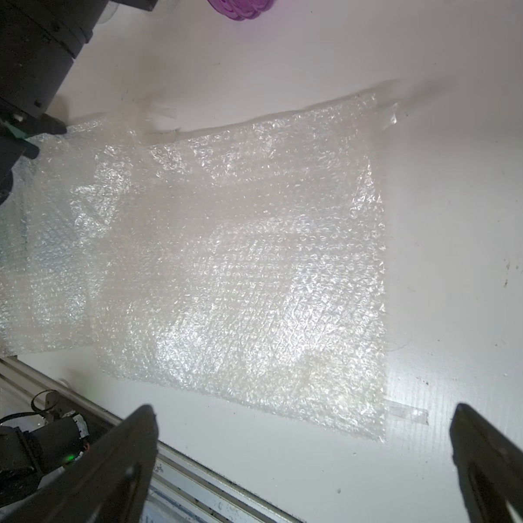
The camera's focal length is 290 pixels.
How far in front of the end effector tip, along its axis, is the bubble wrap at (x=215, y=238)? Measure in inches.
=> 10.0in.
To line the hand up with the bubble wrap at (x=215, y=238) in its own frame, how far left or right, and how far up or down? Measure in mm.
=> 96mm left, then 46mm down.
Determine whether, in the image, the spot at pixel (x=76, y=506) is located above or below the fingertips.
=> Below.
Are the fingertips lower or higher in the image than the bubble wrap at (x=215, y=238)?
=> Lower.
